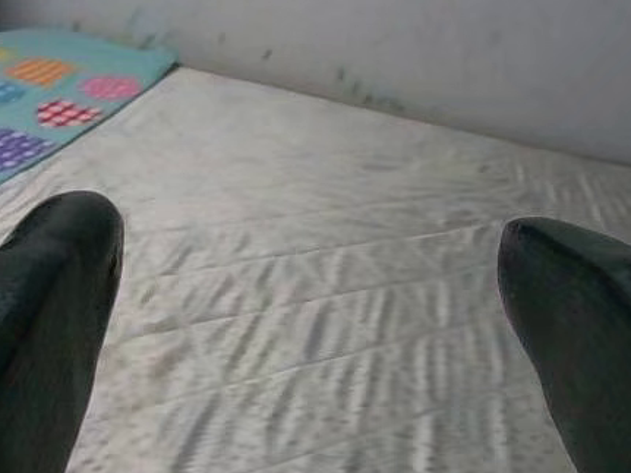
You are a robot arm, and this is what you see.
<question>How far away from the viewer does pixel (355, 296) sit in meters? Roughly is fine.</question>
<answer>Around 0.74 m.</answer>
<question>Pixel (432, 306) from pixel (305, 375), distance in meters? Roughly is fine.</question>
<answer>roughly 0.21 m</answer>
<question>Please report the distance between the lens and pixel (489, 437). Report lengths in meters. Roughly is fine.</question>
<answer>About 0.59 m.</answer>
<question>I want to know how far pixel (305, 375) is from the camera. Report lengths in meters. Roughly is fine.</question>
<answer>I'd estimate 0.61 m.</answer>
<question>camera to pixel (431, 358) distance pls
Report lengths in meters. Roughly is fine.</question>
<answer>It's 0.67 m away.</answer>
<question>What's the z-distance of pixel (432, 306) from the camera in meters? Roughly is fine.</question>
<answer>I'd say 0.75 m.</answer>
